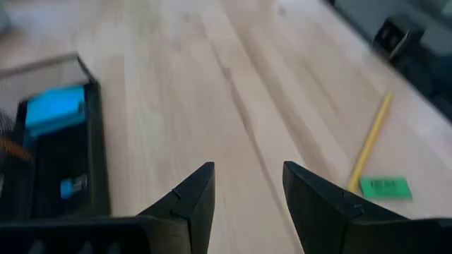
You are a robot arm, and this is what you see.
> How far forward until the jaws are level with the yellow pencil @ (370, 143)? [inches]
5.6 in
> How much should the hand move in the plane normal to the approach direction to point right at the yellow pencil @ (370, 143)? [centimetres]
15.3 cm right and 4.9 cm down
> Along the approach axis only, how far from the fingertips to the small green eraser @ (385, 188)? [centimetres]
9.9 cm
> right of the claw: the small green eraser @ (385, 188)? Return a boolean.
true
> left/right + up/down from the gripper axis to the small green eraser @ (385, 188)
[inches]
5.9 in right and 3.1 in down
